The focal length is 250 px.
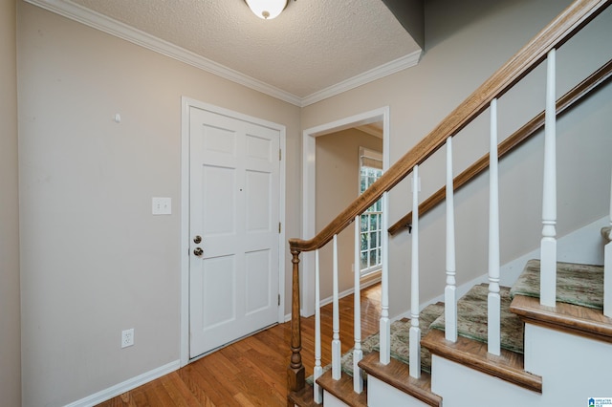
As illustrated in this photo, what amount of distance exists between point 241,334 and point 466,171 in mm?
2247

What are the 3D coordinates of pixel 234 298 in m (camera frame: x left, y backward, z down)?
(0.64, -2.26, 0.85)

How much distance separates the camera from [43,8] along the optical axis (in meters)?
1.40

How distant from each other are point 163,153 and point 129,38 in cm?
76

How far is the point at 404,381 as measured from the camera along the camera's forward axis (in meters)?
0.98

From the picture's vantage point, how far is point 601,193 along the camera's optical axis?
129 cm

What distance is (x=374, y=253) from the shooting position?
411 cm

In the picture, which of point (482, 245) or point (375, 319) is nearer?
point (482, 245)

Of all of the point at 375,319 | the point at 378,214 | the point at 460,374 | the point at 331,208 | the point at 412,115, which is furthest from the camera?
the point at 378,214

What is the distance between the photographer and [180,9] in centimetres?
150

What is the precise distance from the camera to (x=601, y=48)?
4.38 feet

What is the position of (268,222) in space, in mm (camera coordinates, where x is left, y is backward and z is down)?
(375, -2518, 185)

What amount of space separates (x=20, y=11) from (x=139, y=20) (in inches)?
21.5

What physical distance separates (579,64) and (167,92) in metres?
2.56

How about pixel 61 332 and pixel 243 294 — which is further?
pixel 243 294

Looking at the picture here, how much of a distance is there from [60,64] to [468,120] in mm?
2116

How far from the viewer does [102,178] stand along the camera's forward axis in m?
1.58

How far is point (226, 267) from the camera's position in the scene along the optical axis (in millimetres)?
2205

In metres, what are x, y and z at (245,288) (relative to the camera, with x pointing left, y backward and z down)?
(0.56, -2.34, 0.78)

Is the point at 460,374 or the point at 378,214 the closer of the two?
the point at 460,374

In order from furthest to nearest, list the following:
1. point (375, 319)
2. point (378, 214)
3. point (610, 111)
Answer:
point (378, 214) → point (375, 319) → point (610, 111)

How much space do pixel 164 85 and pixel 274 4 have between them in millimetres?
998

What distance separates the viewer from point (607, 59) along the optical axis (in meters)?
1.32
